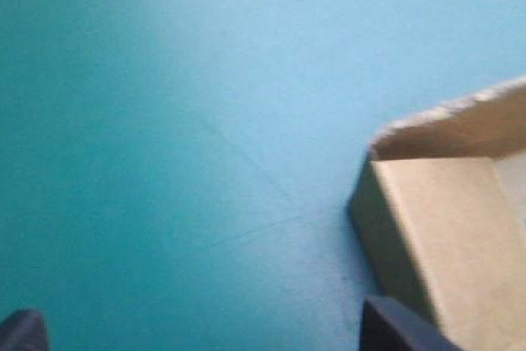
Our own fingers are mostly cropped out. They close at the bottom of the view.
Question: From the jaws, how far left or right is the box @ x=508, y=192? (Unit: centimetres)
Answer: Close to 18.7 centimetres right.

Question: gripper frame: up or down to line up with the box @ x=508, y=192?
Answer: The gripper should go down.

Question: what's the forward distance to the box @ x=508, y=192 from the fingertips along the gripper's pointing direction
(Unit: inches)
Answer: Something like 9.1 inches.

